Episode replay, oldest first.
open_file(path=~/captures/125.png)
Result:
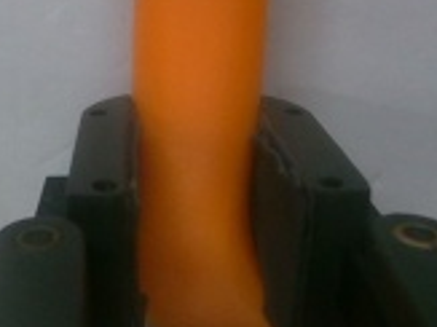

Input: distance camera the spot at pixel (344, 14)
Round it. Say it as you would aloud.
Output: five inches
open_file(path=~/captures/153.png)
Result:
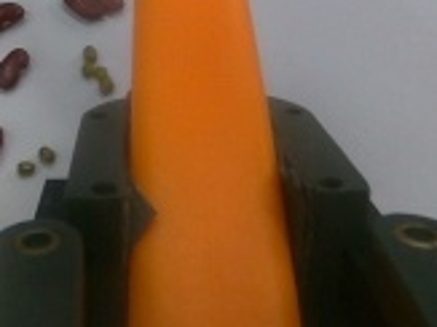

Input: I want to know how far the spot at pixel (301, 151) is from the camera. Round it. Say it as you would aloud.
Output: three inches
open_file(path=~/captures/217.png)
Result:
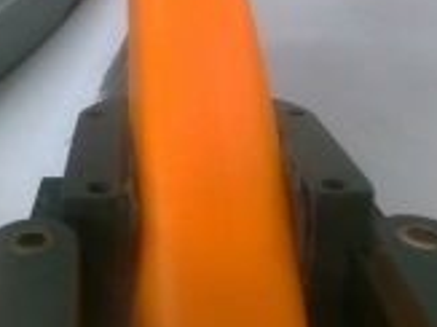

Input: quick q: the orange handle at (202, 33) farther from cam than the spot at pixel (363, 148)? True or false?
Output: false
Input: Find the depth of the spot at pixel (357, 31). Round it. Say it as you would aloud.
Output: six inches
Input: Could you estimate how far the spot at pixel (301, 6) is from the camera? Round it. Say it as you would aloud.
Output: seven inches
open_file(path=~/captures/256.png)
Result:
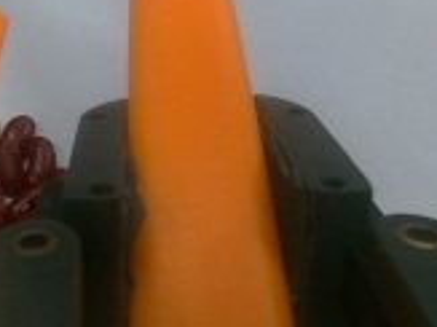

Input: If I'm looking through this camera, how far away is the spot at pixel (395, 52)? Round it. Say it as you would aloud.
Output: nine inches
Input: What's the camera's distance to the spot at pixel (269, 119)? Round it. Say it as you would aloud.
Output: four inches
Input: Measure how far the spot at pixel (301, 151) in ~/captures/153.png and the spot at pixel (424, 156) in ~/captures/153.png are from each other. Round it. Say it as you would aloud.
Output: four inches
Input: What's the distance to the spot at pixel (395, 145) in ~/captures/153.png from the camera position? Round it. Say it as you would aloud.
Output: seven inches
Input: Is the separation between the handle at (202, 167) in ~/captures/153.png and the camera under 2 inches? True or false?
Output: false
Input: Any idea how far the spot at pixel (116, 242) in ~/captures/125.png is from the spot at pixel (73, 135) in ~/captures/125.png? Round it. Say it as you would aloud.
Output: two inches
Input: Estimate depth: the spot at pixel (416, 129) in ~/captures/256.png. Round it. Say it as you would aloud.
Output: eight inches
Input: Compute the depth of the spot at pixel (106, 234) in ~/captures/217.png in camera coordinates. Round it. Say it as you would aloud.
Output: three inches
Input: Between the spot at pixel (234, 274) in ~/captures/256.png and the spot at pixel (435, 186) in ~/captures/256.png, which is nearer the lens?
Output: the spot at pixel (234, 274) in ~/captures/256.png
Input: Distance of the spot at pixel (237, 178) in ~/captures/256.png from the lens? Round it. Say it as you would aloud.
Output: three inches
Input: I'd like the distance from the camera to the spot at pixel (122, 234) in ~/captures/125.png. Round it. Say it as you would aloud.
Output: three inches
